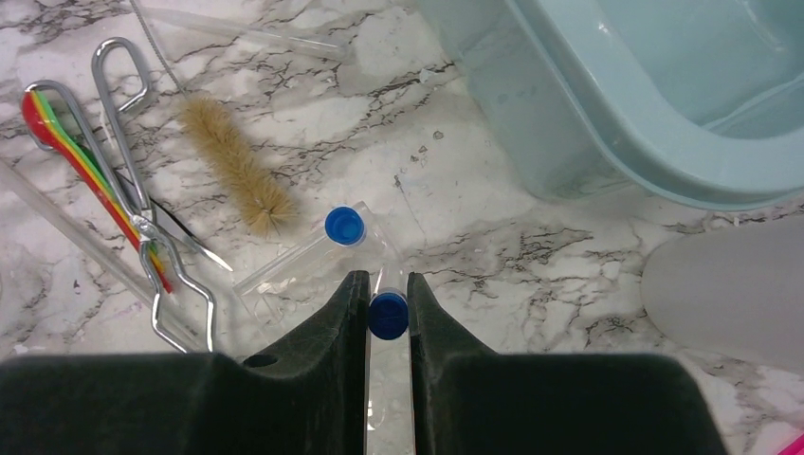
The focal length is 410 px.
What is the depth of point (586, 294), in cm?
22.1
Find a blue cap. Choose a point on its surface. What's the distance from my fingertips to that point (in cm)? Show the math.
Where the fingertips would meet: pixel (390, 282), depth ≈ 14.9 cm
Blue cap: pixel (389, 305), depth ≈ 13.8 cm
Ahead = object depth - fingertip depth = 13.8 - 14.9 = -1.1 cm
Right of the fingertips ≈ 0.0 cm
Down from the fingertips ≈ 0.7 cm
Total distance = √(ahead² + right² + down²) = √((-1.1)² + 0.0² + 0.7²) = 1.3 cm
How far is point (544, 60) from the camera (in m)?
0.10
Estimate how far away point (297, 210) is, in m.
0.23
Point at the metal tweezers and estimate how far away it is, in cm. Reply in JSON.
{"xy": [140, 209], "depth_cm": 23.5}
